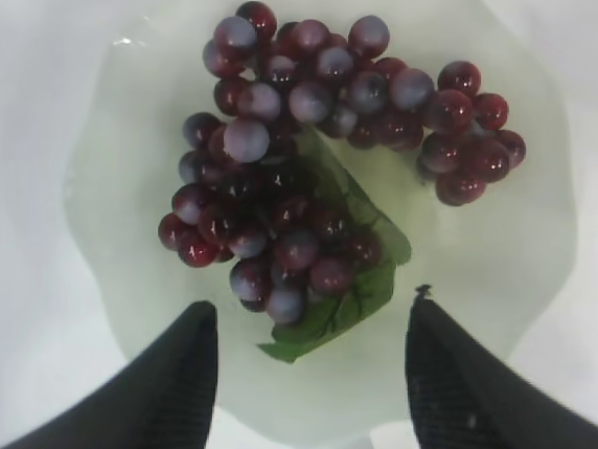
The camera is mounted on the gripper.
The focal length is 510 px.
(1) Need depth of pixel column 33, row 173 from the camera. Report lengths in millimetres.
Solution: Approximately 272 mm.
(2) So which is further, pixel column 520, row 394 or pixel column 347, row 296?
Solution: Pixel column 347, row 296 is further.
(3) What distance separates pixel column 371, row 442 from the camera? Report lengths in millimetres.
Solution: Approximately 274 mm.
